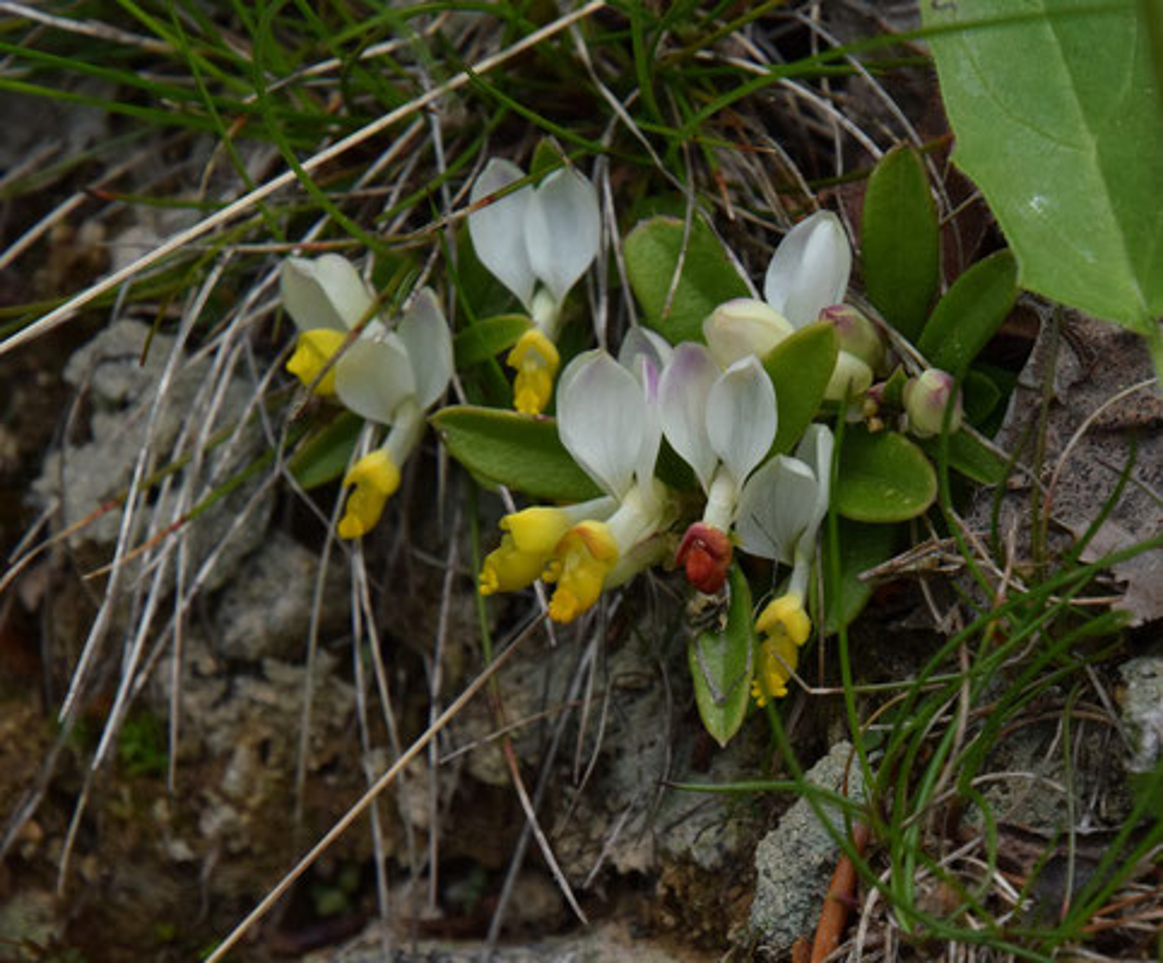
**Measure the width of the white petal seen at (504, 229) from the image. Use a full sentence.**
The white petal seen at (504, 229) measures 0.6 centimeters across.

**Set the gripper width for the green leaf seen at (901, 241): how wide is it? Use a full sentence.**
To grasp the green leaf seen at (901, 241), the gripper must open about 0.7 centimeters.

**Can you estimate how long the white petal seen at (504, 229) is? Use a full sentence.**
The estimated length of the white petal seen at (504, 229) is 1.6 centimeters.

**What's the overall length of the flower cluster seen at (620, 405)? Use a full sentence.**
The estimated length of the flower cluster seen at (620, 405) is 6.5 centimeters.

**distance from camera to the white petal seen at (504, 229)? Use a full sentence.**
In this image, the depth of the white petal seen at (504, 229) is roughly 21.2 centimeters.

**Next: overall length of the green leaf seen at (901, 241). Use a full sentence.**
Measured end to end, the green leaf seen at (901, 241) is approximately 1.9 centimeters.

